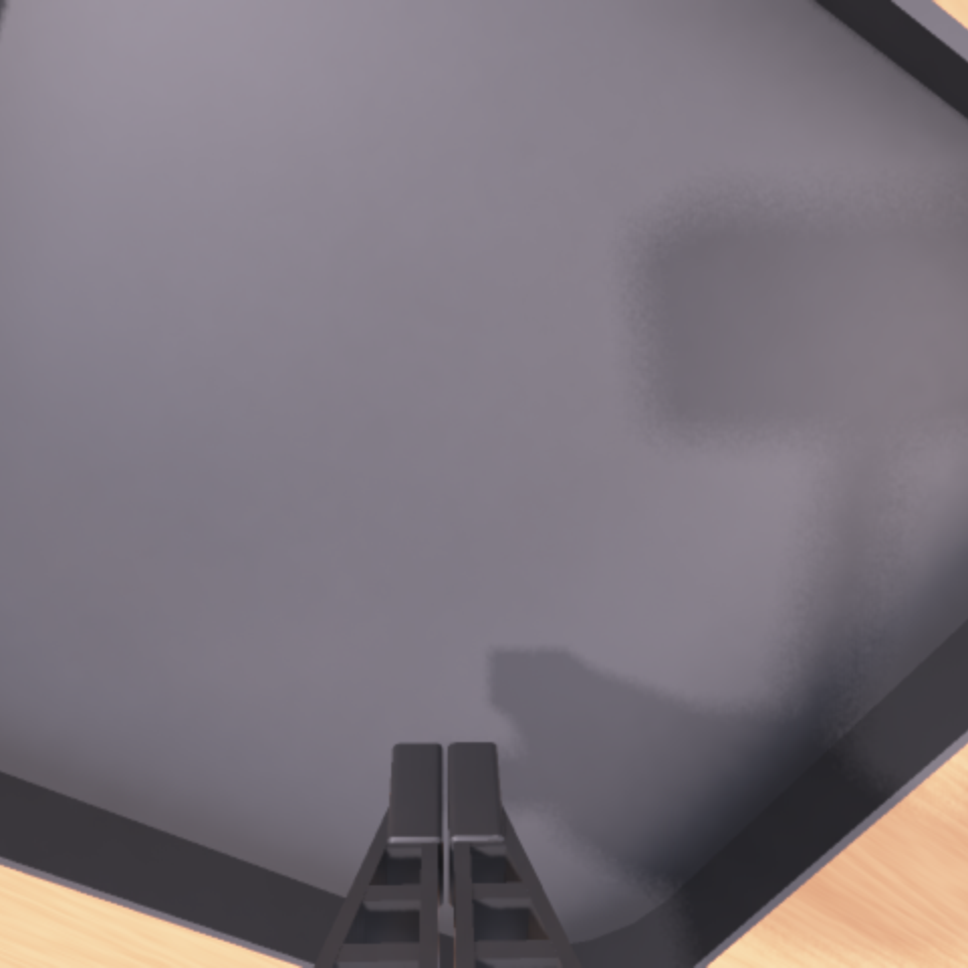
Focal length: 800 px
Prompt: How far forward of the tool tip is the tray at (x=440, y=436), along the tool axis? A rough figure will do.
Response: Ignoring sideways offset, the tray is ahead of the fingertips along the tool axis by 5 cm.

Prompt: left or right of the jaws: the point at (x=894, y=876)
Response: To reach the point at (x=894, y=876), the hand has to go right.

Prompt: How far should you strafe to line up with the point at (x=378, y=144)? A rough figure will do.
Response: Lining my fingers up with the point at (x=378, y=144) takes a sideways move of 1 cm to the left.

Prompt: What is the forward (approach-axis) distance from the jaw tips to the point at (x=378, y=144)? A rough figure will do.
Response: The remaining forward travel before the fingers are even with the point at (x=378, y=144) is 5 cm.

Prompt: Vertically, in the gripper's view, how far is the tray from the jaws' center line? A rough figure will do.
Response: According to the wrist camera, the tray sits relative to the claw's center line at 5 cm up.

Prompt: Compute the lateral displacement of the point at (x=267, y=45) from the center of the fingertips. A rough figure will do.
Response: Compared with the fingertips, the point at (x=267, y=45) sits off to the side by 3 cm to the left.

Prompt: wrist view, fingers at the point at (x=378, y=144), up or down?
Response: For pointing at the point at (x=378, y=144), the required shift in the wrist image is up.

